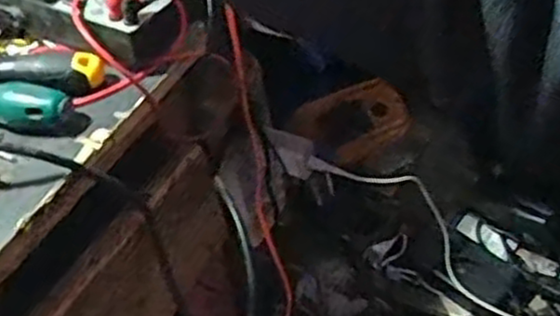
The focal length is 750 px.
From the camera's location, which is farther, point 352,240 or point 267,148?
point 352,240

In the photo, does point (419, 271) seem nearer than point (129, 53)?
No

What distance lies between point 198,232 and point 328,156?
24.9cm

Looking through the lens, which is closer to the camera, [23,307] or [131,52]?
[23,307]

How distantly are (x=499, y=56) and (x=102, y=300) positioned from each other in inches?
14.37

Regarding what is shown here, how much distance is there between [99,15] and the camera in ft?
1.781

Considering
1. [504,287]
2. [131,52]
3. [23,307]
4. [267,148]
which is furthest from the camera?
[504,287]

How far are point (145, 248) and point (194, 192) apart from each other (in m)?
0.074

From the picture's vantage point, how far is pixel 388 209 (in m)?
0.892

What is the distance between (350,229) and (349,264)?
0.140ft

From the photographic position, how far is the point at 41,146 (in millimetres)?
514

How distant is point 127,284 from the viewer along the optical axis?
0.555 meters

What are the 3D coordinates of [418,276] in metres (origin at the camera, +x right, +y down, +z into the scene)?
(0.156, 0.132, 0.846)

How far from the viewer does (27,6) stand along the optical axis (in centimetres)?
56.3

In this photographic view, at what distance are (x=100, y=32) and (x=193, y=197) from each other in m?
0.153

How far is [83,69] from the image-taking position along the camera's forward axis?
0.539 meters

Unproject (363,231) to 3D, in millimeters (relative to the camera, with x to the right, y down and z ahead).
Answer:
(98, 85, 881)

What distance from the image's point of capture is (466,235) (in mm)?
846

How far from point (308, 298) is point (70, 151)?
1.478 feet

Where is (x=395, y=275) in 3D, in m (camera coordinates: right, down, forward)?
(0.131, 0.131, 0.849)

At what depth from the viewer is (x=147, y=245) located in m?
0.560

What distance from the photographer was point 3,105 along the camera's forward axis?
20.31 inches

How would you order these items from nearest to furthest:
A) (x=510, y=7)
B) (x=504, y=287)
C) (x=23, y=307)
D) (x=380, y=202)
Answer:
(x=510, y=7)
(x=23, y=307)
(x=504, y=287)
(x=380, y=202)
